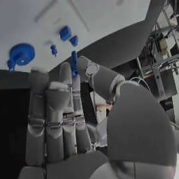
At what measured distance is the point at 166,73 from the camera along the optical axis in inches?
40.11

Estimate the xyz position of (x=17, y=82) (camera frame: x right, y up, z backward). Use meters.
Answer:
(-0.291, 0.030, -0.302)

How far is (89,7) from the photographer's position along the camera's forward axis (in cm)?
14.9

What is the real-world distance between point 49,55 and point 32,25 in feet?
0.382

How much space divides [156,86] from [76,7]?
1324 mm

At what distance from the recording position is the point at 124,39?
32.0 centimetres

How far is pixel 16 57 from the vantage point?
166 millimetres

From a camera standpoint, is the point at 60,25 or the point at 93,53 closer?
the point at 60,25

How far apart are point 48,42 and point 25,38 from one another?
0.056 metres

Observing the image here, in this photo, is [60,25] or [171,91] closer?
[60,25]

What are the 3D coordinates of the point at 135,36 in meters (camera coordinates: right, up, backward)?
(0.182, 0.173, -0.317)

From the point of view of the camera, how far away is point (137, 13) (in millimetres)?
192

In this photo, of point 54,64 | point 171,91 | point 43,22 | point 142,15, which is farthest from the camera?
point 171,91

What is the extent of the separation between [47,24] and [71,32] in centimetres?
6.4

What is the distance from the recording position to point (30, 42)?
0.557ft

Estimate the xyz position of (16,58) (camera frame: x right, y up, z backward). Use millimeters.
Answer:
(-168, 60, -166)

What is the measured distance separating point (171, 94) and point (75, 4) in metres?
1.435

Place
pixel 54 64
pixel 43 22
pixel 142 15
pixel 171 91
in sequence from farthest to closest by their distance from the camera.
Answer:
pixel 171 91
pixel 54 64
pixel 142 15
pixel 43 22

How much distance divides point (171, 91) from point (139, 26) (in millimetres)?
1207

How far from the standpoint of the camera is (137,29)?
0.272 metres

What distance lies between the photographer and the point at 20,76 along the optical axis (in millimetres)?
285

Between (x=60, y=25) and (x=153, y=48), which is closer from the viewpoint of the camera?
(x=60, y=25)

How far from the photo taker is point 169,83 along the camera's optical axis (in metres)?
0.980
